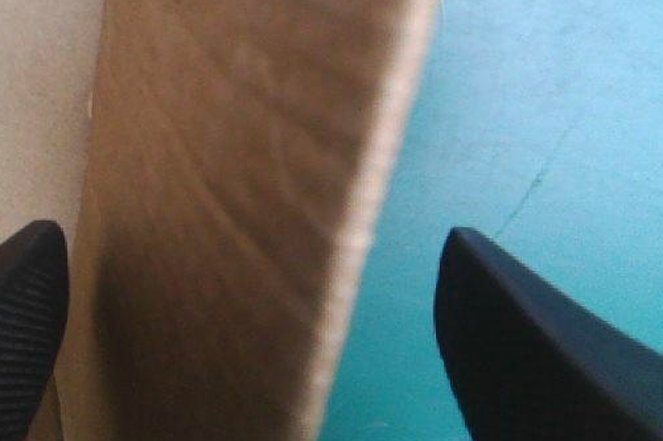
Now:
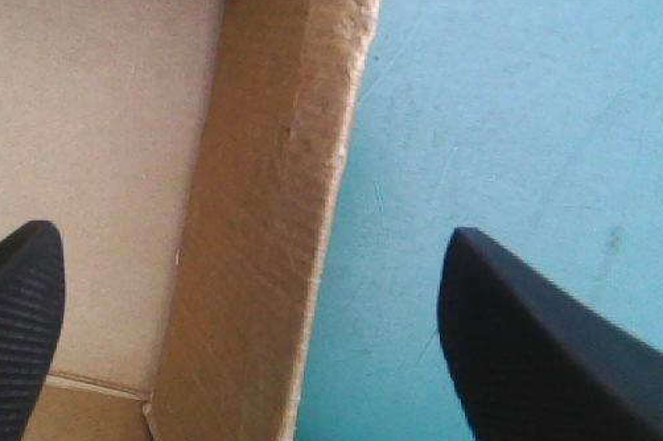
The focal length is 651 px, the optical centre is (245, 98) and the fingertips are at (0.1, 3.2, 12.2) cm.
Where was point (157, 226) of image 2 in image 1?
[50, 44]
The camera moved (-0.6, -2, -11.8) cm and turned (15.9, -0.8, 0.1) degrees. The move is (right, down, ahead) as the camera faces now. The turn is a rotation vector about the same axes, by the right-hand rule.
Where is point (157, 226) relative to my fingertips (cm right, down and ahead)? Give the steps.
Same point in image 1: (50, 44)
Lens distortion: small
With the camera's turn undone = (50, 44) rotated by (-15.9, 0.8, -0.1) degrees = (57, 227)
Disparity in x = 57 - 157 = -100 px
Pixels from centre = 57 - 245 = -188 px
Depth = (focal length * move right - pixels from centre * move ahead) / disparity = (651 * (-0.6) - (-188) * (-11.8)) / (-100) = (-390.6 - 2218.4) / (-100) = -2609 / (-100) = 26.1 cm
Right of the camera = (x - centre x) * depth / focal length = (157 - 245) * 26.1 / 651 = -3.5 cm
Down from the camera = (y - centre y) * depth / focal length = (226 - 98) * 26.1 / 651 = 5.1 cm
From the fingertips = (right, down, depth) - fingertips = (-3.5, 5.1, 26.1) - (0.1, 3.2, 12.2) = (-3.6, 1.9, 13.9) cm
Between the fingers? no
